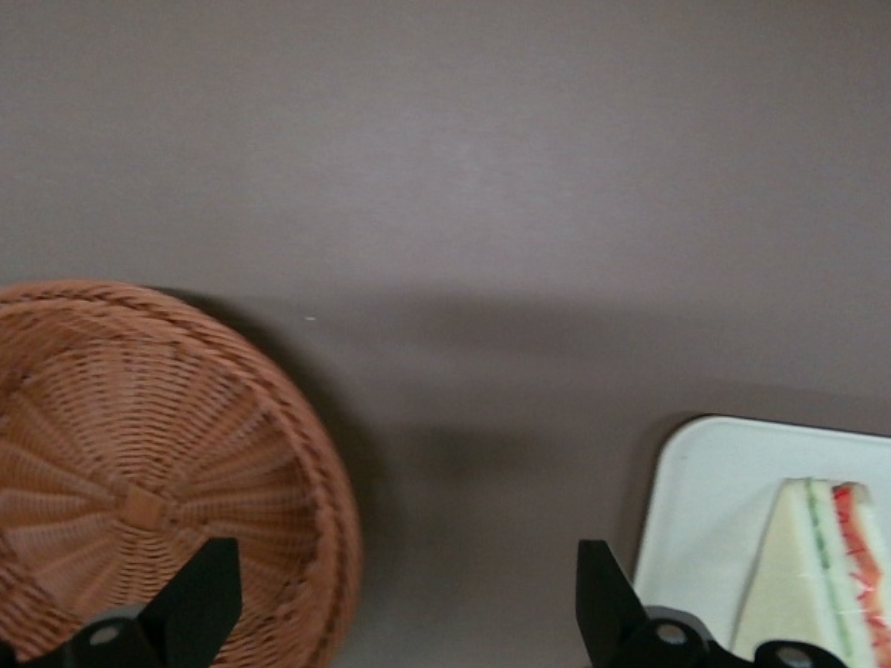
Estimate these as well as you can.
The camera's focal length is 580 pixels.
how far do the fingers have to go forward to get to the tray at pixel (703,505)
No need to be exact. 0.18 meters
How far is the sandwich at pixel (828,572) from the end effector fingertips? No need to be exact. 0.28 meters
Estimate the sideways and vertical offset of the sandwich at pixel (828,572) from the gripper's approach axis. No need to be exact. 0.22 meters to the right and 0.09 meters down
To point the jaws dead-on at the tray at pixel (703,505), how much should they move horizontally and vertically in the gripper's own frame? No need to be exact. 0.17 meters to the right and 0.07 meters down
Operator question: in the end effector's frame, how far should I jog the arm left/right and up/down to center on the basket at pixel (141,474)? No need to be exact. 0.19 meters to the left and 0.05 meters down
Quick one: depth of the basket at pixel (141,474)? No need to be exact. 0.37 meters
